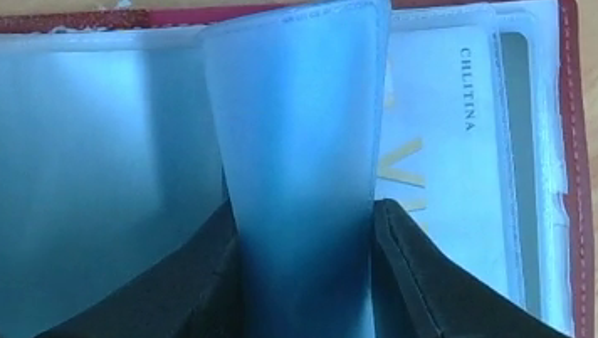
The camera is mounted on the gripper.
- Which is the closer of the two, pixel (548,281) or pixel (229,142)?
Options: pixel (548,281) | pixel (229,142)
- pixel (229,142)
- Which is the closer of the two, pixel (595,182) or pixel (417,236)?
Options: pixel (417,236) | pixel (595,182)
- pixel (417,236)
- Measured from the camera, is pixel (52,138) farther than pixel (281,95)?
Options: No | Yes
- Yes
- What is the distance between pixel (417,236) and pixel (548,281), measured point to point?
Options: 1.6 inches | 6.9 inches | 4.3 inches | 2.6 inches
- 2.6 inches
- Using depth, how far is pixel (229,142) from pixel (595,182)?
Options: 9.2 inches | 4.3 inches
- 4.3 inches
